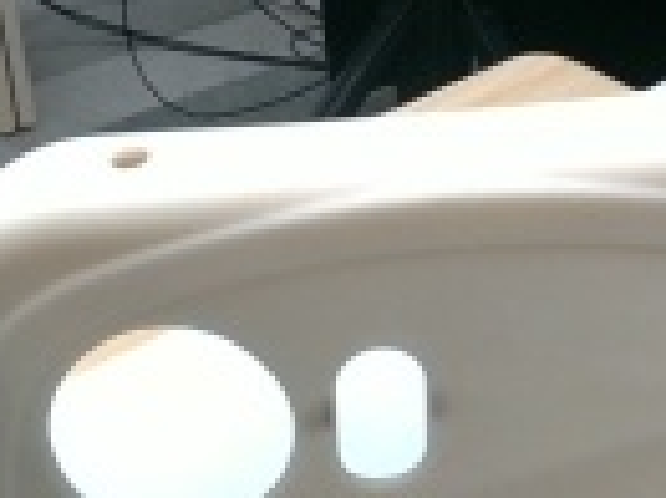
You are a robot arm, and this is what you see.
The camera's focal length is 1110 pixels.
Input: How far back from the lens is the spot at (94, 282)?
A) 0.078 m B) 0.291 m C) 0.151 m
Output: A
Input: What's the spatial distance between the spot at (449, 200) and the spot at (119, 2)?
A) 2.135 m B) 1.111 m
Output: A
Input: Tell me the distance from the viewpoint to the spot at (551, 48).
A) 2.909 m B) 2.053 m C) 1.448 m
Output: C
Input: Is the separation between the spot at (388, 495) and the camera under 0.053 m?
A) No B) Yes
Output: A
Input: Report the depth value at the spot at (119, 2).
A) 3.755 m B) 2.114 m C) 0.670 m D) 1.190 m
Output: B
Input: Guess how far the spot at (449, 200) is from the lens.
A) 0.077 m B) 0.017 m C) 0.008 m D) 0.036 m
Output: A
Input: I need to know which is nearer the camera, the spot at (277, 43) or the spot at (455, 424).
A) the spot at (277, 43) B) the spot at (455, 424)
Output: B
